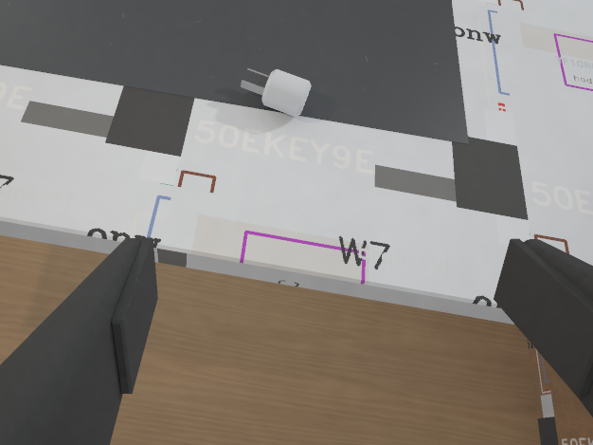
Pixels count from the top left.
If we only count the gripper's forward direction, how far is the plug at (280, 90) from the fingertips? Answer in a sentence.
Along the tool axis, the plug at (280, 90) sits beyond the tool tip by 25.2cm.
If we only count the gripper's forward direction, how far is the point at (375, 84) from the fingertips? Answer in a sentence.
Along the tool axis, the point at (375, 84) sits beyond the tool tip by 29.9cm.
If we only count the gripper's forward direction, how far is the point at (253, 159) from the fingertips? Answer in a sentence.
Along the tool axis, the point at (253, 159) sits beyond the tool tip by 23.0cm.
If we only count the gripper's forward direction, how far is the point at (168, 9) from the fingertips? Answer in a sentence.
Along the tool axis, the point at (168, 9) sits beyond the tool tip by 33.8cm.
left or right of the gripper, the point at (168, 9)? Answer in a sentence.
To reach the point at (168, 9), the hand has to go left.
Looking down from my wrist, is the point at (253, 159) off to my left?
yes
